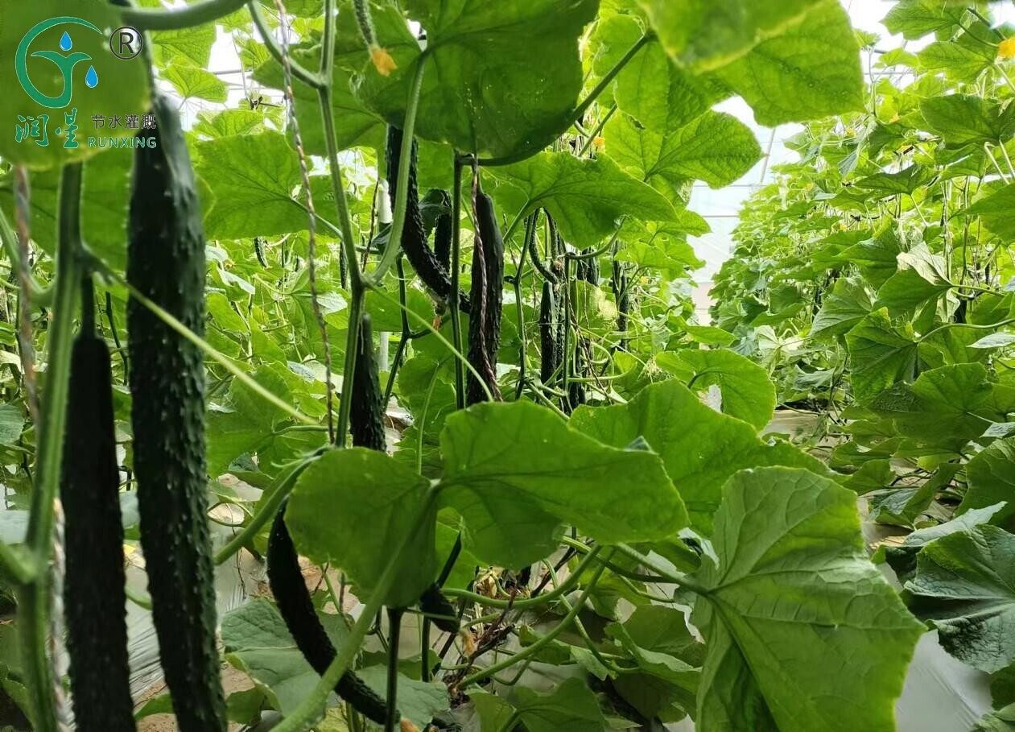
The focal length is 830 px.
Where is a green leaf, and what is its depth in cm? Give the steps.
Position in the image: (798, 612)
Opposite edges: (769, 468), (820, 728)
Span in pixels = sqrt((820 - 769)^2 + (728 - 468)^2) = 265 px
Actual span: about 22.4 cm
Depth = focal length * actual span / span in pixels = 830 * 22.4 / 265 = 70.2 cm
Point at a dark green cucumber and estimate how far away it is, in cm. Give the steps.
Position in the image: (311, 622)
Opposite edges: (272, 524), (377, 723)
Span in pixels = sqrt((377 - 272)^2 + (723 - 524)^2) = 225 px
Actual span: about 17.8 cm
Depth = focal length * actual span / span in pixels = 830 * 17.8 / 225 = 65.7 cm
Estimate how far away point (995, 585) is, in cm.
102.7
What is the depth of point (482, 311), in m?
0.846
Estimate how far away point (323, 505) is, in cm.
62.3
